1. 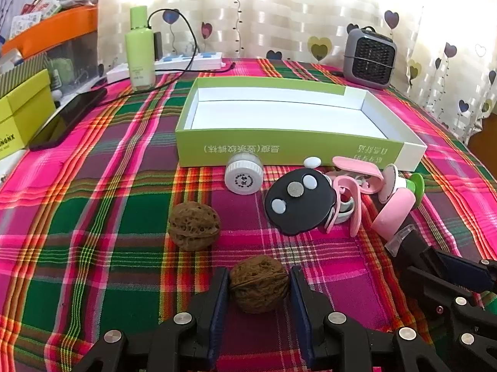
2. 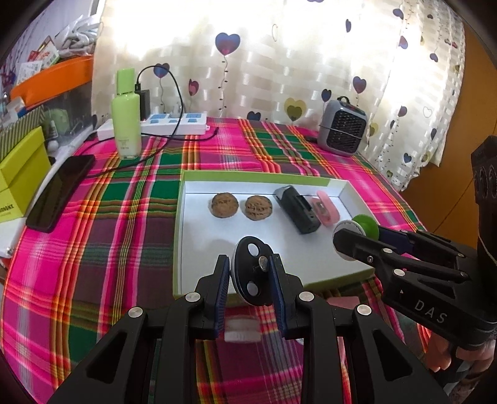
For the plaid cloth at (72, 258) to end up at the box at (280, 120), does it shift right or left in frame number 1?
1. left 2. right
2
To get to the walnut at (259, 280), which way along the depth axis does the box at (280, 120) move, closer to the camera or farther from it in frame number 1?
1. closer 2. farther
1
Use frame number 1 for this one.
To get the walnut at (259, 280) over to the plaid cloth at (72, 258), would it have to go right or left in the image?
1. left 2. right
1
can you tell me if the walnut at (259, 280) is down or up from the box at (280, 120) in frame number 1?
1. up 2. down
2
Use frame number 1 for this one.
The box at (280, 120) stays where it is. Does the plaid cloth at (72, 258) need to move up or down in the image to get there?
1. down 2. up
2
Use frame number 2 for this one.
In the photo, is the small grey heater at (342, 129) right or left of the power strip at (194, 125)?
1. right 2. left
1
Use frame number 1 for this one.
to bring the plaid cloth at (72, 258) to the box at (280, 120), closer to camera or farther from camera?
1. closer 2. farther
2
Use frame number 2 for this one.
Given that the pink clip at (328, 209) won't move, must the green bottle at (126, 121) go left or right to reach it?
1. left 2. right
2
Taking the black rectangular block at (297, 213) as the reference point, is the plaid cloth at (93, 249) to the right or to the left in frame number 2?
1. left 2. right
1
